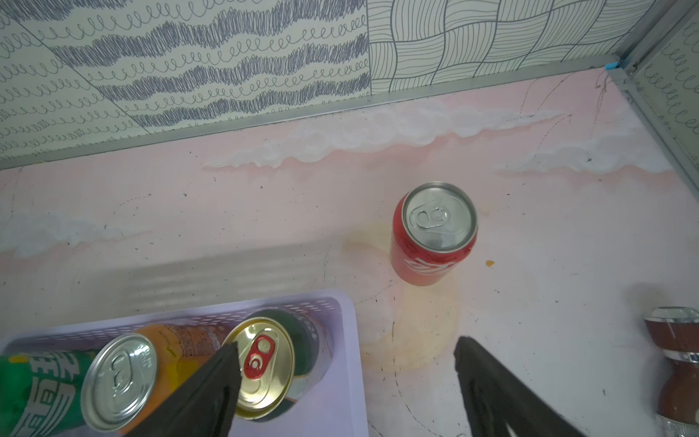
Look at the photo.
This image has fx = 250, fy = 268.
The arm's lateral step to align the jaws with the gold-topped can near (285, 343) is 4 centimetres to the left.
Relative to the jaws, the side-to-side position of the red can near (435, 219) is 7 centimetres to the right.
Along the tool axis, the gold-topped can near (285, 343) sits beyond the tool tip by 5 centimetres.
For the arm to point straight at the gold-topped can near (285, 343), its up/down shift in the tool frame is 6 centimetres down.
